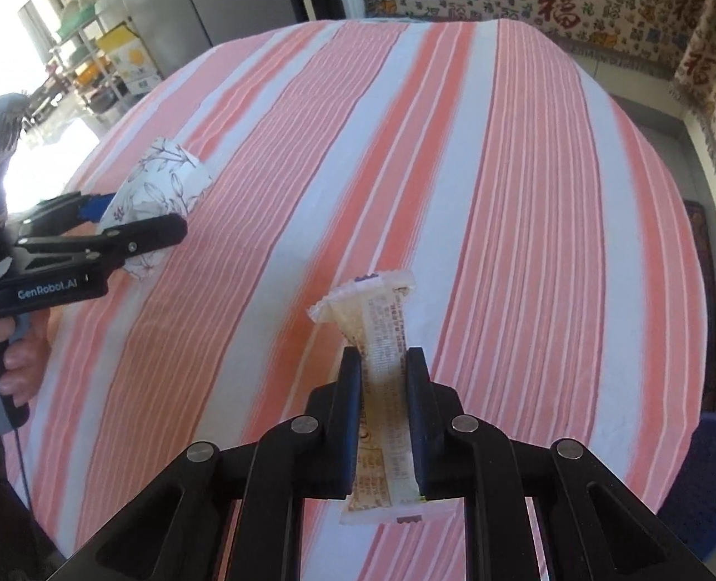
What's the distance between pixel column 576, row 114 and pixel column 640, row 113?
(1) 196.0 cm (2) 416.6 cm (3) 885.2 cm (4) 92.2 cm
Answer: 4
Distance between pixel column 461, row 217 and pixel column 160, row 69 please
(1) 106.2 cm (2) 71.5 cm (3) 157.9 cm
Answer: 3
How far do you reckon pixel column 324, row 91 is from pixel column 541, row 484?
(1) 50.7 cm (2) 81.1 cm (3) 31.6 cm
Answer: 3
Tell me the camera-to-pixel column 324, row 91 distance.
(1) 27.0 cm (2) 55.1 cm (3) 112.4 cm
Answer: 1
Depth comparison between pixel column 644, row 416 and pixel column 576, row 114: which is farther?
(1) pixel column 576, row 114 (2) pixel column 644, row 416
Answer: 1
